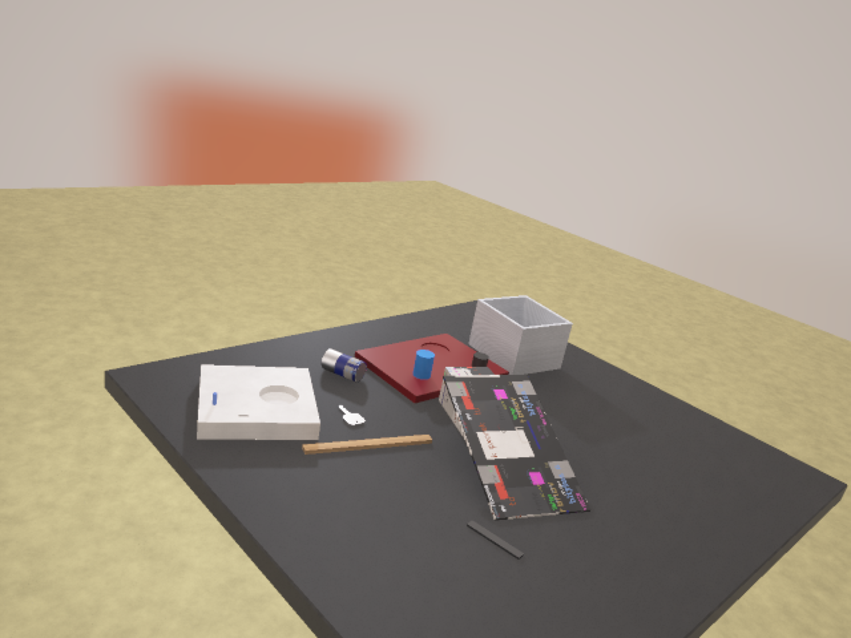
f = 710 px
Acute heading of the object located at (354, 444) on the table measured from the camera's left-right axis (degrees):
23
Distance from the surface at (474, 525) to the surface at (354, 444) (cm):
19.4
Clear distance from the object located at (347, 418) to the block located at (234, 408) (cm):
3.8
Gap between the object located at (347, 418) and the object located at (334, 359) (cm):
7.0
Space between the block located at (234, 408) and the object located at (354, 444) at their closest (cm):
1.6
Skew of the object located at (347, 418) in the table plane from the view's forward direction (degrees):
40
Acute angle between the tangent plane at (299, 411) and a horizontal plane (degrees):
0
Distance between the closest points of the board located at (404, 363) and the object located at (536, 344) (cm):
1.3
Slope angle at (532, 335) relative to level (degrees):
89
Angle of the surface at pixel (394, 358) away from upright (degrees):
90
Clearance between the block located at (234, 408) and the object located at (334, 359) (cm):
4.4
